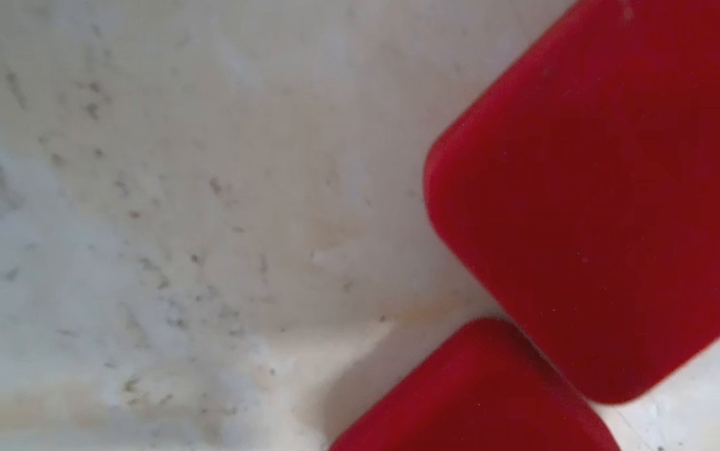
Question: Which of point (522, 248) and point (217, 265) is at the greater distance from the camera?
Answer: point (217, 265)

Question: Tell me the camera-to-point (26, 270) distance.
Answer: 4.0in

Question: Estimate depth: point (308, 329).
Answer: 4.0in

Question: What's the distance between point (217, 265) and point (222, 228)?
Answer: 0.3in

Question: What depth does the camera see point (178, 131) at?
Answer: 3.5in

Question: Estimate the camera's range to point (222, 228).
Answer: 3.7in

